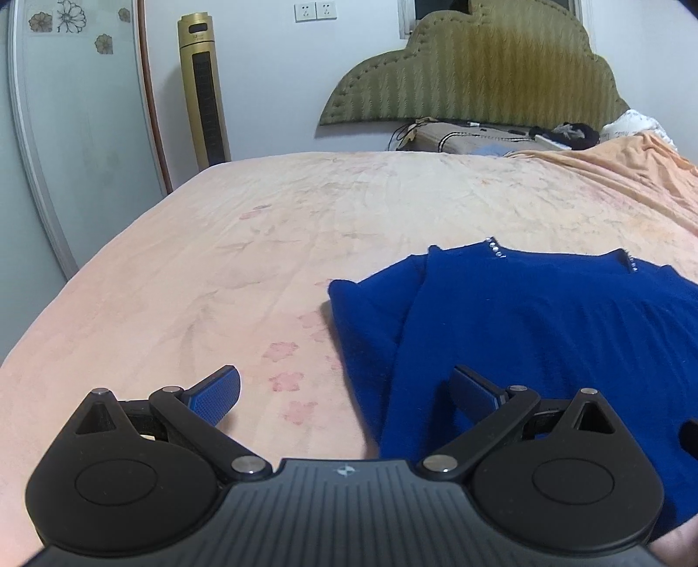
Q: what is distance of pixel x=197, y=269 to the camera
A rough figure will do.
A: ~12 in.
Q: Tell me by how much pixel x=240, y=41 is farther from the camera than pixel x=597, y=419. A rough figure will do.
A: ~37 in.
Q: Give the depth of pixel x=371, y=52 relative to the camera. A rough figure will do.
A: ~44 in.
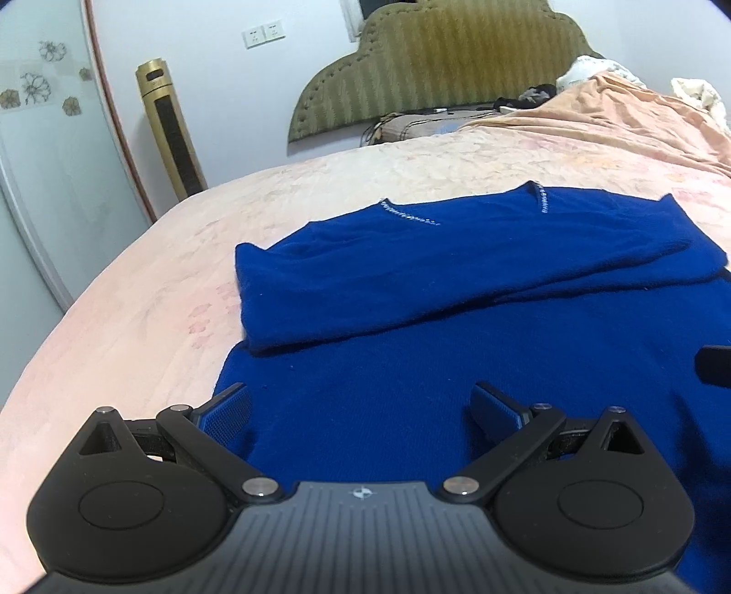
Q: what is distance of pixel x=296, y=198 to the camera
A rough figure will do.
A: ~18 in.
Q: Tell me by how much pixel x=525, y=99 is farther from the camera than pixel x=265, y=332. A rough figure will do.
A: ~32 in.
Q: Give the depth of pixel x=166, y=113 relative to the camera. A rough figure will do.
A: ~36 in.
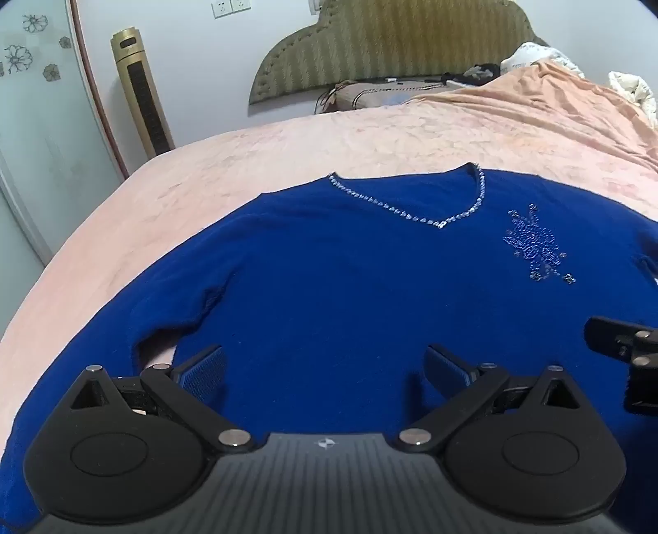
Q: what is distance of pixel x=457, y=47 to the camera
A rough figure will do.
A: ~42 in.
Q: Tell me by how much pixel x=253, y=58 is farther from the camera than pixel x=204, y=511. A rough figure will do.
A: ~40 in.
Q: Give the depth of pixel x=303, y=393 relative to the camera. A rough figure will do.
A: ~6 in.
